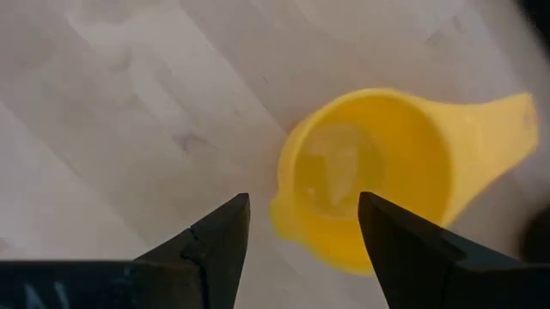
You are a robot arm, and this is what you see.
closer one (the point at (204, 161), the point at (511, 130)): The point at (204, 161).
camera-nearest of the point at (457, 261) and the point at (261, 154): The point at (457, 261).
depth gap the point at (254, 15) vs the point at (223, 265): 2.8 inches.
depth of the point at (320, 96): 6.1 inches.
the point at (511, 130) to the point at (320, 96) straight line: 4.9 inches.
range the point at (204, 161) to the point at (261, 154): 1.2 inches.
